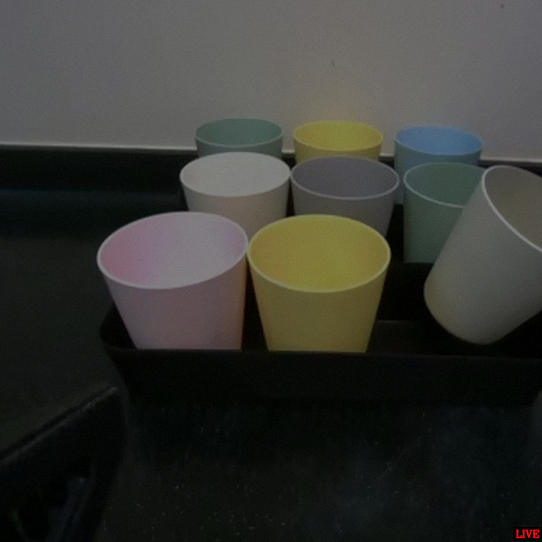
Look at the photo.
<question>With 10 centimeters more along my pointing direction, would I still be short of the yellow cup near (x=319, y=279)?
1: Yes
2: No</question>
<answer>1</answer>
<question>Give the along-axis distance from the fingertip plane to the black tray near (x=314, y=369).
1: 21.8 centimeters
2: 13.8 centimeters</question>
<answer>2</answer>
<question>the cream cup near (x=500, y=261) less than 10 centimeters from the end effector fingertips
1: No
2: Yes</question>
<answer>1</answer>
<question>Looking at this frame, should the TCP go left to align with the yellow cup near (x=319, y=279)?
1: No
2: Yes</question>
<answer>2</answer>
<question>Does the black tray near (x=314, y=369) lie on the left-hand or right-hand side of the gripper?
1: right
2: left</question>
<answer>2</answer>
